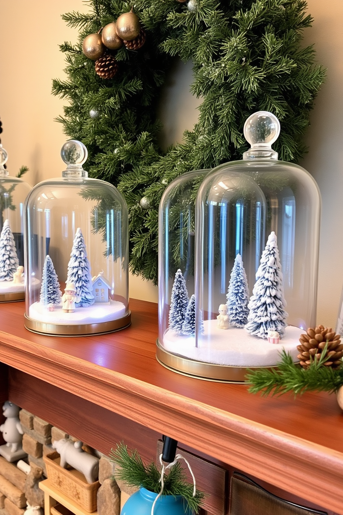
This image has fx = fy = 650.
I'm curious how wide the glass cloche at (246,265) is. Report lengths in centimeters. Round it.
19 cm
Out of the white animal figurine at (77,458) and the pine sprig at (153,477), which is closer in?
the pine sprig
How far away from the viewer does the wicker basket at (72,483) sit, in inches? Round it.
42 in
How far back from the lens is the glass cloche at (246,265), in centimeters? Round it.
77 cm
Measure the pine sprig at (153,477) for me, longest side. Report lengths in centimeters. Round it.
12 cm
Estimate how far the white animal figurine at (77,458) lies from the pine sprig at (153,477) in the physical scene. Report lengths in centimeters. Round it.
32 cm
